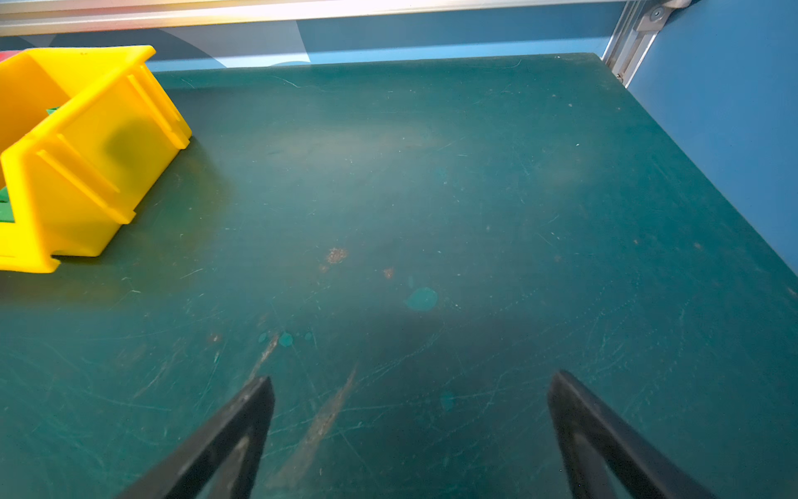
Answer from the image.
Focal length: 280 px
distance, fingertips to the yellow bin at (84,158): 24.7 centimeters.
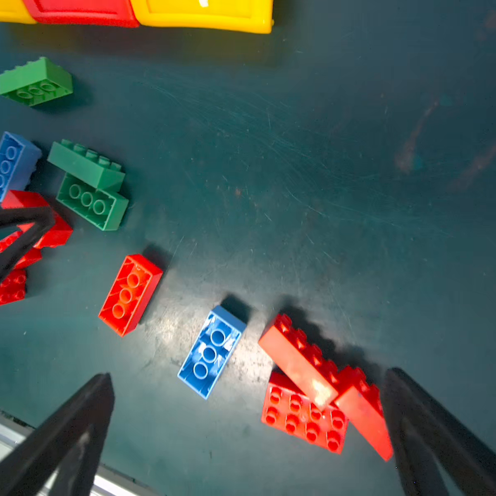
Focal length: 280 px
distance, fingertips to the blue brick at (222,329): 14.2 centimeters.
